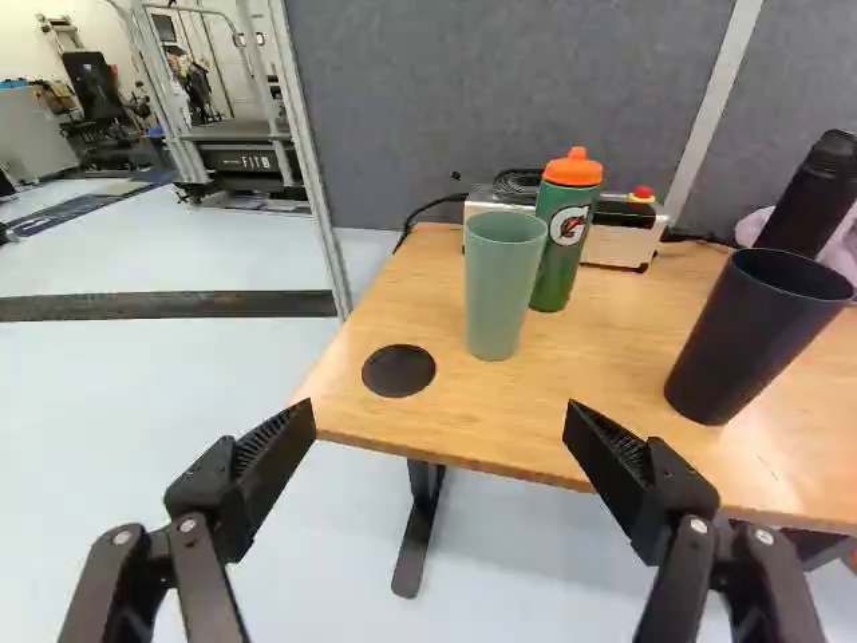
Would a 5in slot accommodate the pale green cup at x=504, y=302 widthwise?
yes

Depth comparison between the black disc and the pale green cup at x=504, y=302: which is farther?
the black disc

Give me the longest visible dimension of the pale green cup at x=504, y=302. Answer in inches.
6.9in

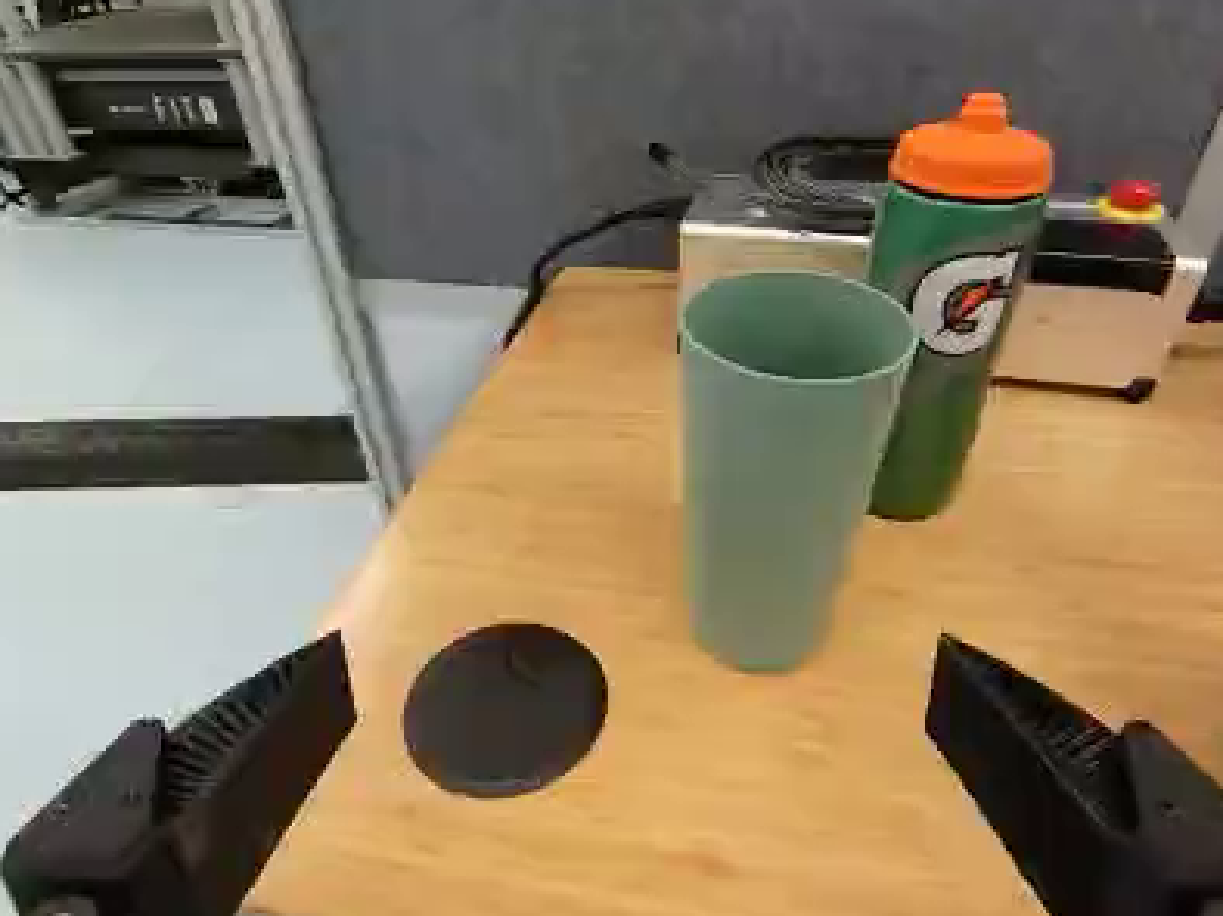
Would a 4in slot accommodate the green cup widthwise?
yes

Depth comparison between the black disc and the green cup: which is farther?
the black disc

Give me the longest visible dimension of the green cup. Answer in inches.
6.8in

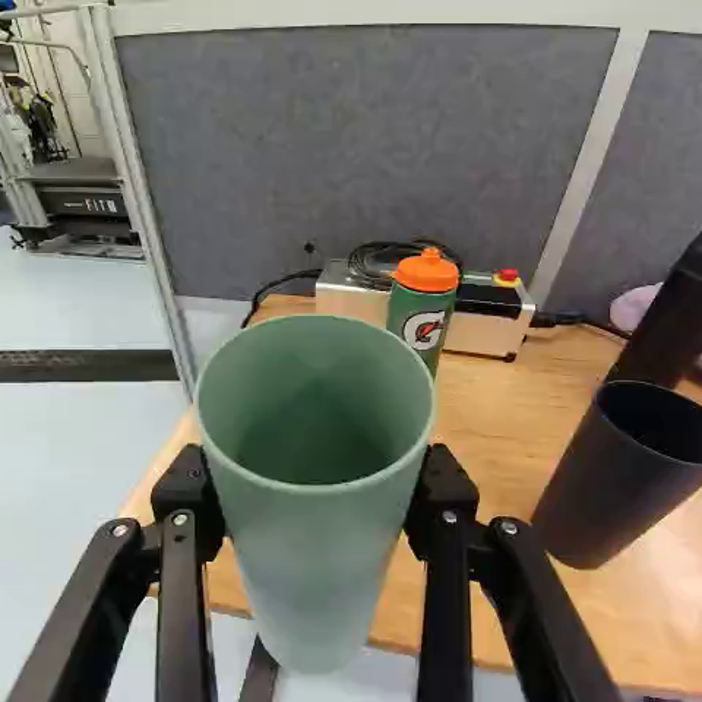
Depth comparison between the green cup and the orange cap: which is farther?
the orange cap

